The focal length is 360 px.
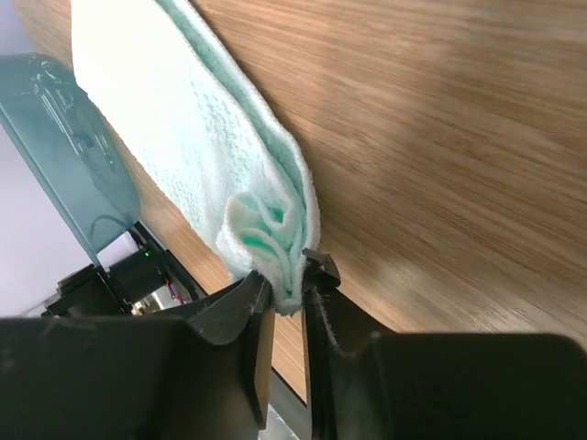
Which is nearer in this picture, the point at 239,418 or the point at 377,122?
the point at 239,418

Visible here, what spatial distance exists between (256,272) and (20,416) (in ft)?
0.301

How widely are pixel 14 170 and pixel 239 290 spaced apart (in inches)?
26.99

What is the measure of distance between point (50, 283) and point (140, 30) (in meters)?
0.758

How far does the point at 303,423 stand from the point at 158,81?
33.5cm

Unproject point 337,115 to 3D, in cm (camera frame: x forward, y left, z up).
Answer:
(11.0, -1.3, 3.2)

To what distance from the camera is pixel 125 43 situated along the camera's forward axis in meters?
0.184

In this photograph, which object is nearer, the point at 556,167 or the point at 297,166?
the point at 556,167

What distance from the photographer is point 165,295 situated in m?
0.520

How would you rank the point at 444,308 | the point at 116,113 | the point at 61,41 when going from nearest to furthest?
the point at 444,308 < the point at 116,113 < the point at 61,41

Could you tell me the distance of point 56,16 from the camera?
313mm

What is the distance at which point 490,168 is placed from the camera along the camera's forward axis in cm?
8.1

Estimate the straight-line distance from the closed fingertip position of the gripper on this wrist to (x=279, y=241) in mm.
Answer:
18

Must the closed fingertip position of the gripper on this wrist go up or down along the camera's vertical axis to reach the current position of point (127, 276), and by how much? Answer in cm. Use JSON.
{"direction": "down", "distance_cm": 5.6}

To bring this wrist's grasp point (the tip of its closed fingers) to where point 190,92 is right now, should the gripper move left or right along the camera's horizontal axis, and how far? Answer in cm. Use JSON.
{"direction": "left", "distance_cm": 4.4}

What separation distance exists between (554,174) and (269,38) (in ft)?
0.297

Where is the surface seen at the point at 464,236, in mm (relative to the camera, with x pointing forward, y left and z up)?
(96, -46, -4)

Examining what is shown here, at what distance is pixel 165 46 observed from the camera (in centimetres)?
15.8

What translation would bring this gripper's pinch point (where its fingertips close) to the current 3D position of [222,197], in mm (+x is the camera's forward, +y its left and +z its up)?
(33, 34, 29)

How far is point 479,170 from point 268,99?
80 mm

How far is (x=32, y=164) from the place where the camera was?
0.317 meters

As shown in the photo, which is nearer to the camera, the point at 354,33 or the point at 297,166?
the point at 354,33

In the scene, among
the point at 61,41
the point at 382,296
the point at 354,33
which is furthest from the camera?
the point at 61,41

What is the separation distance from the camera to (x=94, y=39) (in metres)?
0.206

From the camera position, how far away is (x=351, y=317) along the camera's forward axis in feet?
0.276

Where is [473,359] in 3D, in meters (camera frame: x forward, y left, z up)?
(0.033, -0.016, -0.013)

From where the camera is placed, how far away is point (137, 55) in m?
0.181
